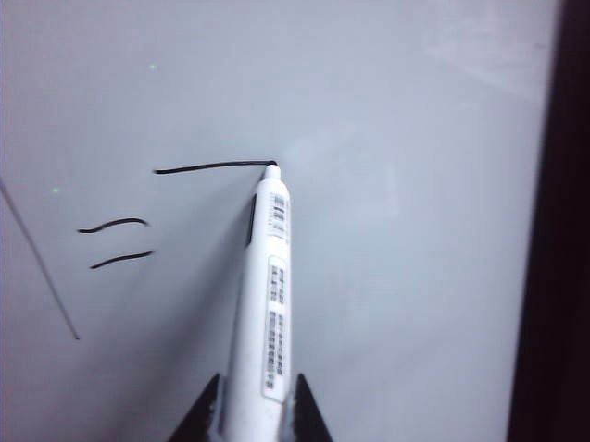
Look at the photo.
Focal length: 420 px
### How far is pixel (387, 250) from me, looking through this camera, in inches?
7.6 inches

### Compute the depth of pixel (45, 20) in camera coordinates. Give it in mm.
172 millimetres

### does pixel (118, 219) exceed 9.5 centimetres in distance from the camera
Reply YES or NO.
YES

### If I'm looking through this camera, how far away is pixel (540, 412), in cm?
21.0 centimetres

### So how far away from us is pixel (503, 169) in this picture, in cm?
16.7 centimetres

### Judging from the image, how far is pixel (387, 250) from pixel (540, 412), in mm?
117 millimetres

